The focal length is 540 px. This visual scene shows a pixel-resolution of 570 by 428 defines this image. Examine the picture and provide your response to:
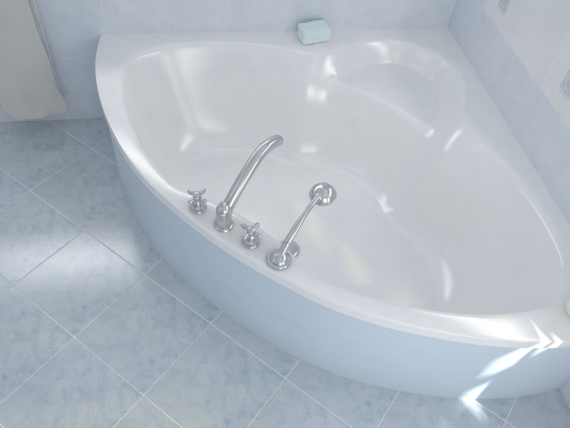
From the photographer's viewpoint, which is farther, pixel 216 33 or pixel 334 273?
pixel 216 33

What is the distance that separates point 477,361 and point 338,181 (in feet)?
3.41

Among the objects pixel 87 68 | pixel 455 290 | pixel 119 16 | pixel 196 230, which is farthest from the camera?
pixel 87 68

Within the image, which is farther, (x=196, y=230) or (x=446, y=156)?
(x=446, y=156)

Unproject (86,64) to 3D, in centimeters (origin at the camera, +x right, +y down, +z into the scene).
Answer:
(-87, -65, 236)

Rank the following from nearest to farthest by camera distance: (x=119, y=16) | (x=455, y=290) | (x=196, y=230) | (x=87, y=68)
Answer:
(x=196, y=230) → (x=455, y=290) → (x=119, y=16) → (x=87, y=68)

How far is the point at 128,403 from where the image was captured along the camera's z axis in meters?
1.75

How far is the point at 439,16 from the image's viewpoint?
8.08ft

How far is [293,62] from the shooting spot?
7.60 feet

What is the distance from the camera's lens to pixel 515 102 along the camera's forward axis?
80.4 inches

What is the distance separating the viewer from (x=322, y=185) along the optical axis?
63.9 inches

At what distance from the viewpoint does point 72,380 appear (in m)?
1.78

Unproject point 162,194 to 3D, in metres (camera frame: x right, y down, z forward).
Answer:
(-0.39, -0.06, 1.74)

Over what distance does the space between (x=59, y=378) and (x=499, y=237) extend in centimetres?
159

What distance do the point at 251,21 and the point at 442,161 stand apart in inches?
39.4

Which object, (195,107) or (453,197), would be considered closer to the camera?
(453,197)

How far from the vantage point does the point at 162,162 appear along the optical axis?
2.27 meters

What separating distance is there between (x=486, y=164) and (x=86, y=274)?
155cm

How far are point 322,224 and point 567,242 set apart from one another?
2.99ft

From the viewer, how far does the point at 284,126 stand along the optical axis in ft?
7.98

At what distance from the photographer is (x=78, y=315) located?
193 cm

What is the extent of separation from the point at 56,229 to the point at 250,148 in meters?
0.90

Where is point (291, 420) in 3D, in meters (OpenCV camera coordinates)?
(0.02, 0.67, 1.76)
